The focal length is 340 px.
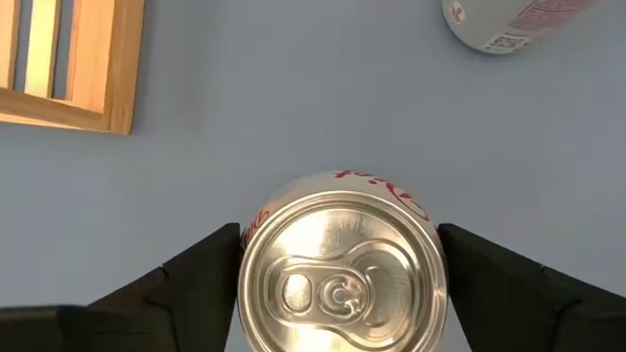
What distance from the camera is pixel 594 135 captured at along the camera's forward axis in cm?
20.3

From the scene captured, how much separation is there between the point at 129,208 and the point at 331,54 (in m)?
0.155

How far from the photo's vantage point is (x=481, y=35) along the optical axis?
18.3cm

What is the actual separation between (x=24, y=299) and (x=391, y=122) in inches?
10.03

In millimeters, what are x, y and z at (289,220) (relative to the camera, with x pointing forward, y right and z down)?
(87, -6, 11)

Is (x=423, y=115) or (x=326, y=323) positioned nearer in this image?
(x=326, y=323)

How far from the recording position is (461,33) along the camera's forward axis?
0.195 m

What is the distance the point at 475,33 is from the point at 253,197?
0.509 ft

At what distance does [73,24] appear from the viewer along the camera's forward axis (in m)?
0.203

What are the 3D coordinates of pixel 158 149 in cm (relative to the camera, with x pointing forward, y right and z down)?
(20.7, -9.5, -1.6)

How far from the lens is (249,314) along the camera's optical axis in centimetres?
8.7

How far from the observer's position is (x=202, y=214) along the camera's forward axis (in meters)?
0.206

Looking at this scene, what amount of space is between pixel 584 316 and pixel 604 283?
0.199m

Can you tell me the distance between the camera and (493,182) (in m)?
0.203

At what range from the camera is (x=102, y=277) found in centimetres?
20.9

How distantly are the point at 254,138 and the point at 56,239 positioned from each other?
0.141m

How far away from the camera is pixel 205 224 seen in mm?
206

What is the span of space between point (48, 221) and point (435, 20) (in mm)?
268

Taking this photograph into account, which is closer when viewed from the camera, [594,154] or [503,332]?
[503,332]

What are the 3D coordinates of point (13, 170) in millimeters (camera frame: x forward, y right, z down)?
(210, -189, -3)

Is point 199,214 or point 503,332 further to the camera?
point 199,214
